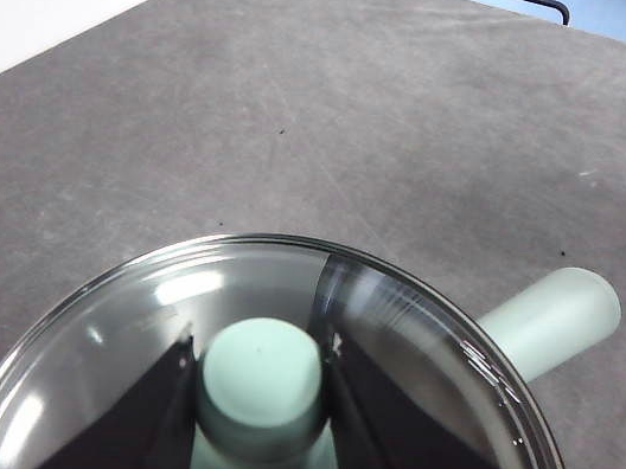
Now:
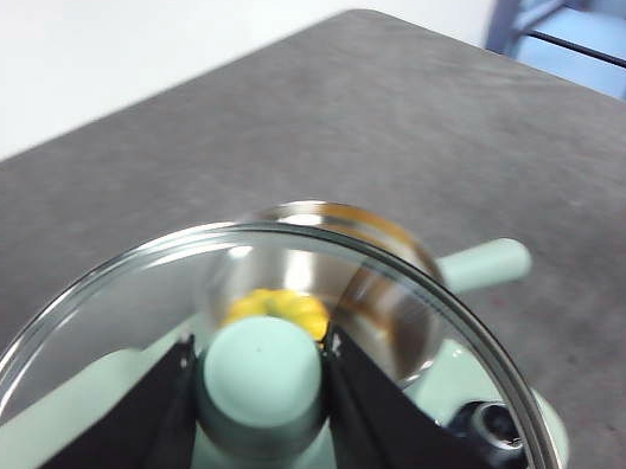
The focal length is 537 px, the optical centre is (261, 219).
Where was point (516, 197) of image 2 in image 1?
[507, 173]
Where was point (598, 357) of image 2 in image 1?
out of view
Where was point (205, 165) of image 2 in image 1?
[64, 178]
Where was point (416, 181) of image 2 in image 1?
[372, 167]
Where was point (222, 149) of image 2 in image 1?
[89, 151]
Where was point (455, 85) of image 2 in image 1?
[396, 33]
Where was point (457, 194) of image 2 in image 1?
[429, 180]
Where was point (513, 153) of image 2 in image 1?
[488, 113]
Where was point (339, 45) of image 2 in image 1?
out of view
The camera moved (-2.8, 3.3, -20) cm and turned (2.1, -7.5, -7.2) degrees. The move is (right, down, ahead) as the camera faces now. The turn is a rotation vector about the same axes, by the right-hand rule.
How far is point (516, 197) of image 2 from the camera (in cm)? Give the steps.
Match in image 1: (507, 173)
Lens distortion: small
Without the rotation = (507, 173) rotated by (-2.1, 7.5, 7.2) degrees = (600, 228)
Parallax in x = 600 - 516 = 84 px
Pixels from centre = 600 - 261 = 339 px
Depth = (focal length * move right - pixels from centre * move ahead) / parallax = (537 * (-2.8) - 339 * (-20)) / 84 = (-1503.6 - (-6780)) / 84 = 5276.4 / 84 = 62.8 cm
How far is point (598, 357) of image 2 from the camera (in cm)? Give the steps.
Match in image 1: out of view, so can't triangulate
Estimated depth ≈ 46.7 cm
